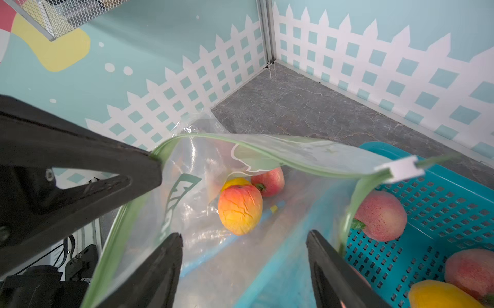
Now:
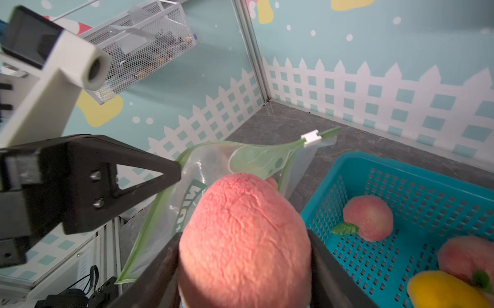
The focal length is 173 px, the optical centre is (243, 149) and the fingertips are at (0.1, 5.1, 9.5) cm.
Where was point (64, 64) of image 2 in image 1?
out of view
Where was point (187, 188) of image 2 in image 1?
[173, 184]
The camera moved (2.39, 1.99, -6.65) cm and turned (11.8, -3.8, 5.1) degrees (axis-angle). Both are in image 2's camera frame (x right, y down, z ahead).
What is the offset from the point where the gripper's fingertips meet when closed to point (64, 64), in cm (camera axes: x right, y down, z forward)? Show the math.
Same point in image 1: out of view, so can't triangulate
Estimated depth ~ 12.0 cm
Right of the camera ~ -12.5 cm
Down from the camera ~ -5.5 cm
From the fingertips = (right, down, depth) - fingertips = (-12.5, -5.5, 12.0) - (0.1, 5.1, 9.5) = (-12.6, -10.6, 2.5) cm
Is that point where the fingertips would close? no
